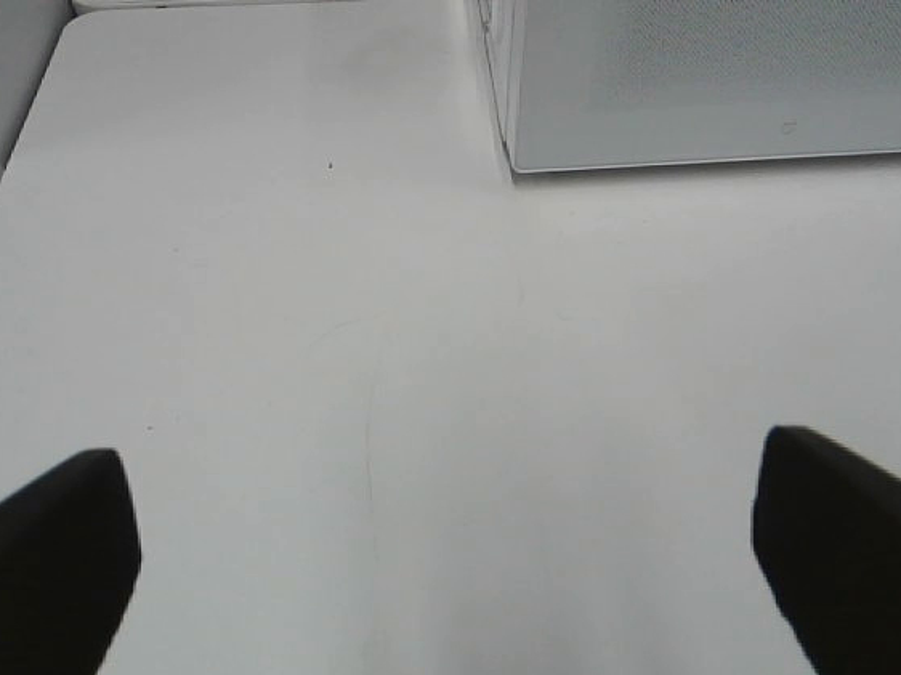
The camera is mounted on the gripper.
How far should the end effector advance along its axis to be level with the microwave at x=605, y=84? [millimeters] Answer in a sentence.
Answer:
The approach-axis offset between the TCP and the microwave at x=605, y=84 is 398 mm.
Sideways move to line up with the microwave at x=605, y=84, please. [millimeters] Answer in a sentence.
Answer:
The arm's lateral step to align the jaws with the microwave at x=605, y=84 is 100 mm to the right.
